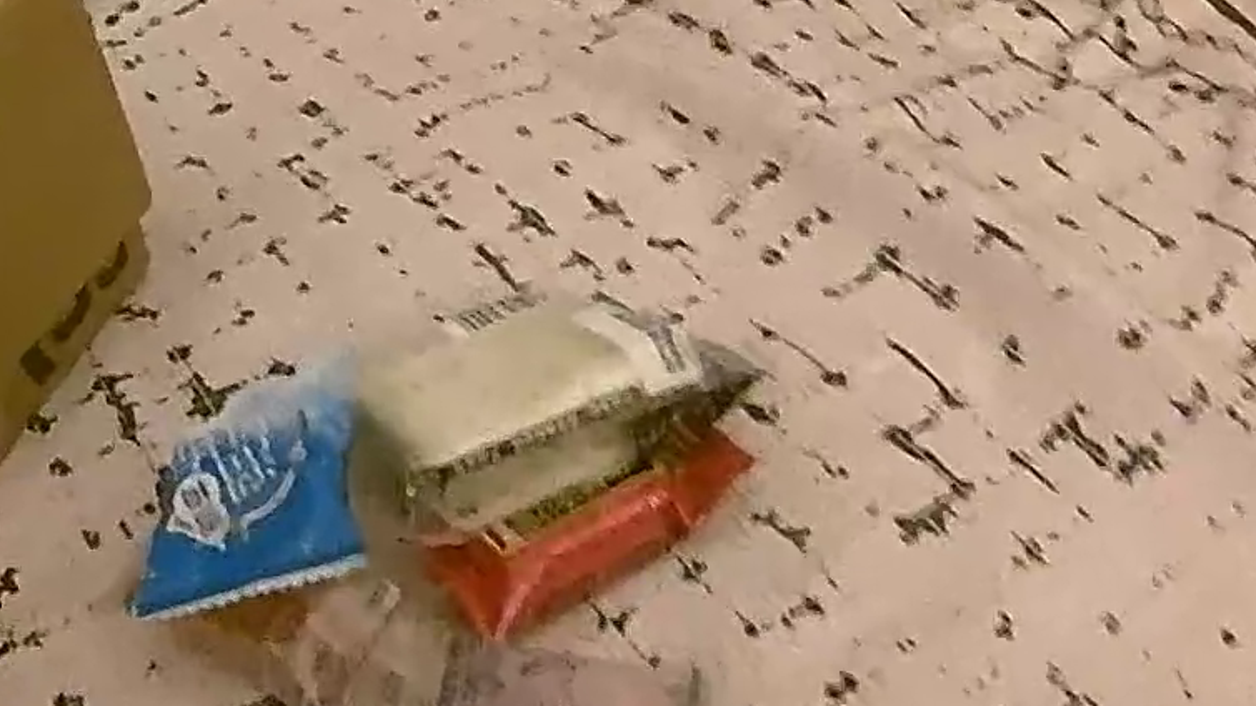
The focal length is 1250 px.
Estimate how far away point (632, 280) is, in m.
0.310
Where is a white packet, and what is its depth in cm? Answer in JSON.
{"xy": [538, 393], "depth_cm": 24.3}
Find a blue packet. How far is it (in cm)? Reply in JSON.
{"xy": [255, 510], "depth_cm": 22.3}
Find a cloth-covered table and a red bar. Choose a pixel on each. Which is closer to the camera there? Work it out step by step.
Cloth-covered table: pixel (1155, 360), depth ≈ 26.8 cm
Red bar: pixel (588, 543), depth ≈ 24.0 cm
Depths: 24.0 < 26.8
Closer to the camera: red bar
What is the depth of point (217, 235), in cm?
33.9
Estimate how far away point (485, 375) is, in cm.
25.0
